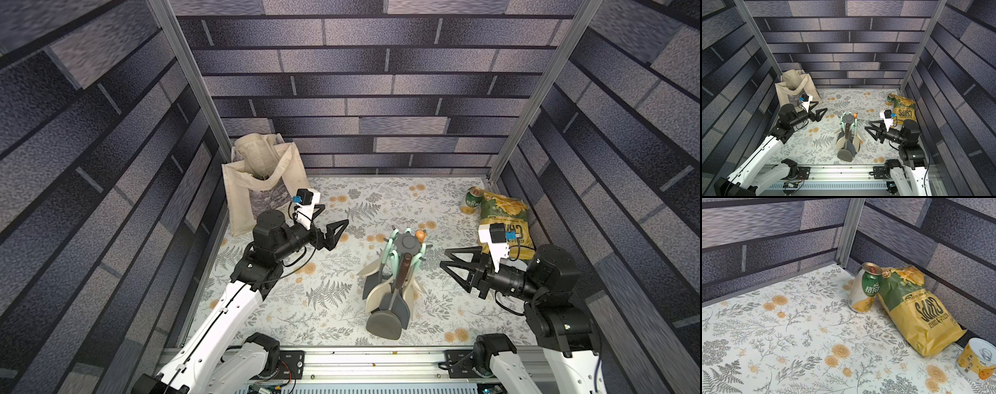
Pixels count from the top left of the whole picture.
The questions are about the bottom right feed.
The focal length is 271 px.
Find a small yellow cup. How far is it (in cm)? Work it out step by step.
Pixel: (980, 359)
Edge pixels: (969, 376), (990, 343)
Size in pixels = sqrt((990 - 969)**2 + (376 - 343)**2) = 39 px
Real size ~ 8.6 cm
Distance = focal length * real size / size in pixels = 271 * 8.6 / 39 = 59.8 cm
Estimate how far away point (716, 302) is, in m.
0.657
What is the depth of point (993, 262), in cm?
66.7
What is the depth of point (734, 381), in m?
0.480
